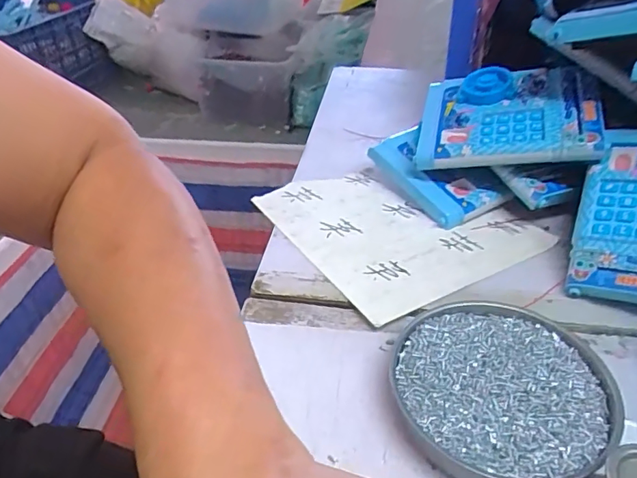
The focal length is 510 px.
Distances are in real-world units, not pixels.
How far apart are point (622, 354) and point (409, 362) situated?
0.525 feet

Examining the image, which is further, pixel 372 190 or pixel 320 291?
pixel 372 190

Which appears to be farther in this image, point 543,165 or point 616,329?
point 543,165

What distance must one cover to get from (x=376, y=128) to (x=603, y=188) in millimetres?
320

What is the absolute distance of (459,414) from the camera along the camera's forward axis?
0.316 m

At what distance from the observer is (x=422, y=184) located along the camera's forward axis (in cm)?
51.2

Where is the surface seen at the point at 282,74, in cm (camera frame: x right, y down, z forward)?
(-15.1, -69.0, 215.2)

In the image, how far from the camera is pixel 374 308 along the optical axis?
0.399 metres

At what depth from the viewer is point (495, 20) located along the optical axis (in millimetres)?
639

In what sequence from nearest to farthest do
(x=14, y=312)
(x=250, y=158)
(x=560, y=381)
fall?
(x=560, y=381)
(x=14, y=312)
(x=250, y=158)

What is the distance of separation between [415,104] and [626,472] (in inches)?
23.97

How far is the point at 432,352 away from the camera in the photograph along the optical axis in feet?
1.148

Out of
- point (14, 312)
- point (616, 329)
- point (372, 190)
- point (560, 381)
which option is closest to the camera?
point (560, 381)

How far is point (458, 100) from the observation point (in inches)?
20.52

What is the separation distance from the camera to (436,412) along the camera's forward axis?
31.7 cm

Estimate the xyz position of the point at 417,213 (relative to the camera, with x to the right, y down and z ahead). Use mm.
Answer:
(99, -26, 514)

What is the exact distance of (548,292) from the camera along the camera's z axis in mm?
411

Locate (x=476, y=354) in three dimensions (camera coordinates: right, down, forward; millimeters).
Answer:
(108, 79, 352)

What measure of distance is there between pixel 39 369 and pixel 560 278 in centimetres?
102.1

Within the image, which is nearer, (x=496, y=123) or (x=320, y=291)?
(x=320, y=291)

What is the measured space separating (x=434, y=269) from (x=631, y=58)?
245 millimetres

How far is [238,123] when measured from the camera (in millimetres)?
2427

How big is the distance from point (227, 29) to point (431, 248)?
6.932 feet
